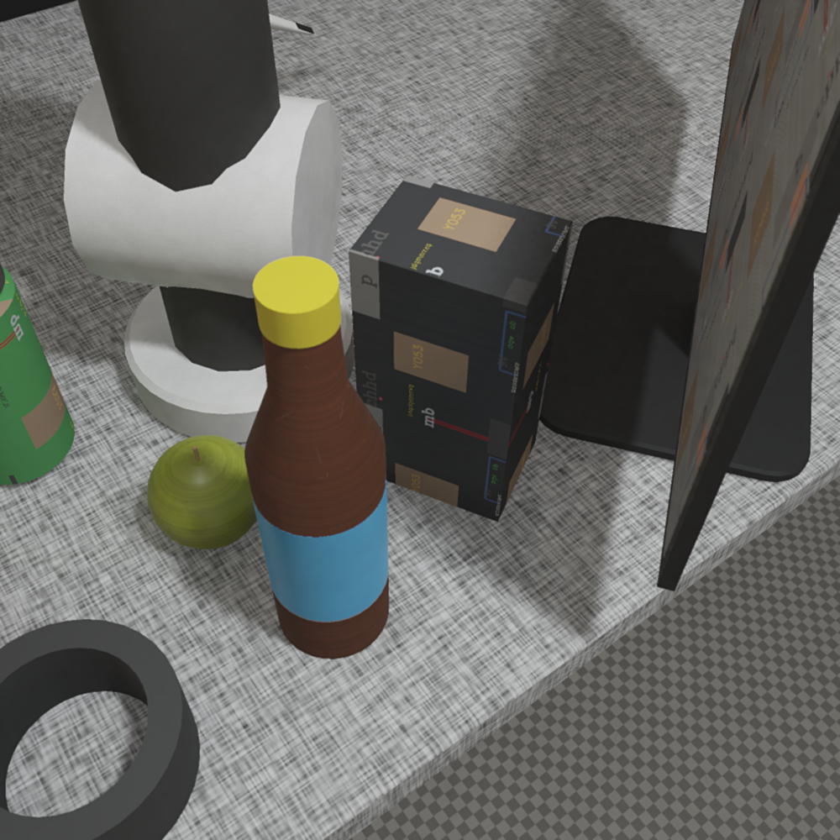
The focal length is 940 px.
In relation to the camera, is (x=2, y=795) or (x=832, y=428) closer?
(x=2, y=795)

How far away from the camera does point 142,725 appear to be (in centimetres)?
46.2

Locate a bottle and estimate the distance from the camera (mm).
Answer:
(317,469), 371 mm

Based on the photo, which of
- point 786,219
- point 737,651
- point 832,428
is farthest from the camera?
point 737,651

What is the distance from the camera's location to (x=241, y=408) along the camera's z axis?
552mm

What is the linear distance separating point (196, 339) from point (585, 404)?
0.793ft

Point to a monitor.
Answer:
[739,292]

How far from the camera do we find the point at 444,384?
1.551 feet

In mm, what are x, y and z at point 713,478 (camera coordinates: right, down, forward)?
(112, 22, 356)

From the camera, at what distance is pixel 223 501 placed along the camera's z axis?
1.607 ft

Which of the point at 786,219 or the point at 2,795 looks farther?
the point at 2,795

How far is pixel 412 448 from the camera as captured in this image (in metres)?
0.524

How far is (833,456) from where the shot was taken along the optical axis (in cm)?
57.6

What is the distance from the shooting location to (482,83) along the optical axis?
0.850 m

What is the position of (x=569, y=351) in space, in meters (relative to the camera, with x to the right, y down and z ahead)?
(0.098, -0.045, 0.618)

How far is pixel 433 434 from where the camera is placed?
507 mm

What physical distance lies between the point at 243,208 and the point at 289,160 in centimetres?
3.3

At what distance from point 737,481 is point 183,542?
32.5 centimetres

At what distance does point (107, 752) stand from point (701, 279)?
40.2 centimetres
